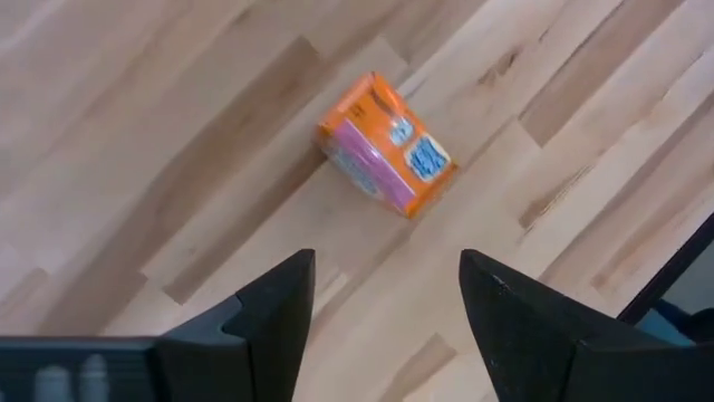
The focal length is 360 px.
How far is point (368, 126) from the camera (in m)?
0.190
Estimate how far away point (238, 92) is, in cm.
29.6
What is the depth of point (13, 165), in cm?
27.7
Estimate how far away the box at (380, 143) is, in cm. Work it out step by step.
Real size ≈ 7.5 cm
Endpoints: (339, 99), (434, 200)
Size in pixels = √((434 - 339)² + (200 - 99)²) = 139 px
Depth = focal length · real size / size in pixels = 360 · 7.5 / 139 = 19.4 cm
